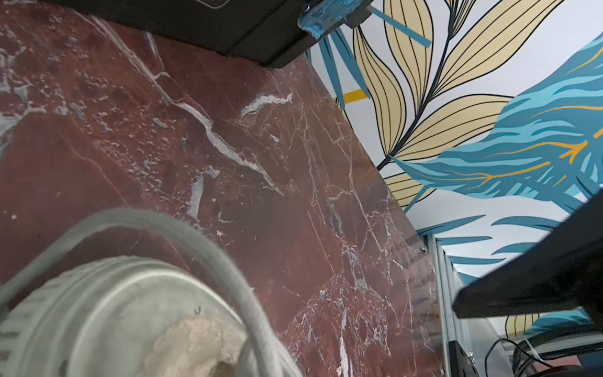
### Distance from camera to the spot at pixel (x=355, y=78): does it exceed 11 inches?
Yes.

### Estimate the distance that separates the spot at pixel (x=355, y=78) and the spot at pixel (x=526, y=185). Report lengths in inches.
About 12.5 inches.

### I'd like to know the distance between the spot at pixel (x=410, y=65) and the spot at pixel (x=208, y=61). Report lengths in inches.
Approximately 14.3 inches.

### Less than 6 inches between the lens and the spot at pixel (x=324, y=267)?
No.

